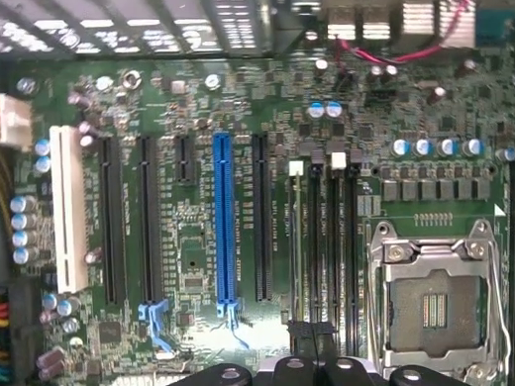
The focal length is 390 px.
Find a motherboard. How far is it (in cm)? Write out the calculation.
Location: (207, 205)
Opposite edges: (15, 245), (509, 213)
Size in pixels = √((509 − 15)² + (245 − 213)²) = 495 px
Physical size ≈ 27.3 cm
Distance = focal length × physical size ÷ size in pixels = 390 × 27.3 ÷ 495 = 21.5 cm
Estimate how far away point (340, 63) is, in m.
0.214
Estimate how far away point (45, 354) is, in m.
0.209
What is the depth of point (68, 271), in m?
0.204
